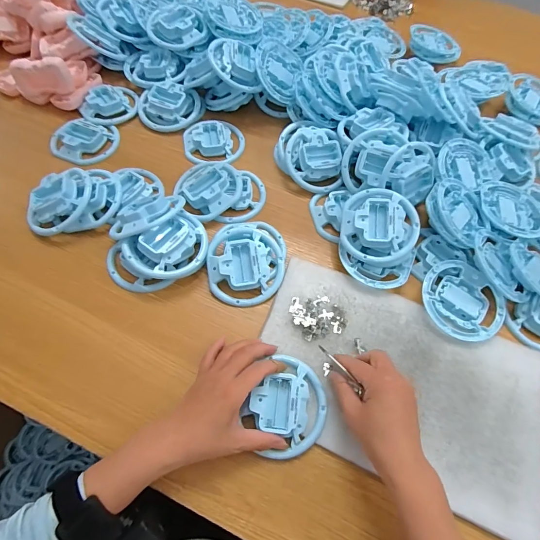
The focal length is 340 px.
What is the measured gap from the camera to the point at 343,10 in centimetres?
79.0

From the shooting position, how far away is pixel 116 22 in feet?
2.00

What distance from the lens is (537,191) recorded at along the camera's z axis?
0.55 m

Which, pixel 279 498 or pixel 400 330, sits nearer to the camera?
pixel 279 498

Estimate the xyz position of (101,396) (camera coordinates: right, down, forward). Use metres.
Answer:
(-0.188, 0.141, 0.382)

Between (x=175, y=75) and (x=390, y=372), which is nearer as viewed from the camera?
(x=390, y=372)

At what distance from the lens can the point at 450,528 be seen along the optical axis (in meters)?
0.28

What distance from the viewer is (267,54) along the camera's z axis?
55.7 cm

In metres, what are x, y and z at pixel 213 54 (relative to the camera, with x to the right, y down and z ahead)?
(-0.089, -0.339, 0.541)

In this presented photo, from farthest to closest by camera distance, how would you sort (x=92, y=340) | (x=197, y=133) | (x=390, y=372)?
(x=197, y=133), (x=92, y=340), (x=390, y=372)

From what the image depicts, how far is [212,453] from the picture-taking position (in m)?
0.32

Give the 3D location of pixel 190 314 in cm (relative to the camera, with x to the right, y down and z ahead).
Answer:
(-10.2, 5.7, 43.7)

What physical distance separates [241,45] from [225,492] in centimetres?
62.0

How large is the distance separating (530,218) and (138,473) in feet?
1.94

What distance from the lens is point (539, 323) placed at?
43.7cm

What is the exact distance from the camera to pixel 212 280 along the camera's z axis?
17.28 inches

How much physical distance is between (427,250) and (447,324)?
0.350 ft

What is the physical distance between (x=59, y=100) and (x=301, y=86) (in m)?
0.40

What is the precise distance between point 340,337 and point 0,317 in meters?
0.42

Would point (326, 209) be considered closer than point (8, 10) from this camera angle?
Yes

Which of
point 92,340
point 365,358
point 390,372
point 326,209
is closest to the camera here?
point 390,372

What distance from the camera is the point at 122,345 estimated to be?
0.41 m

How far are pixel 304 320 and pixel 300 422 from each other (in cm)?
11.4
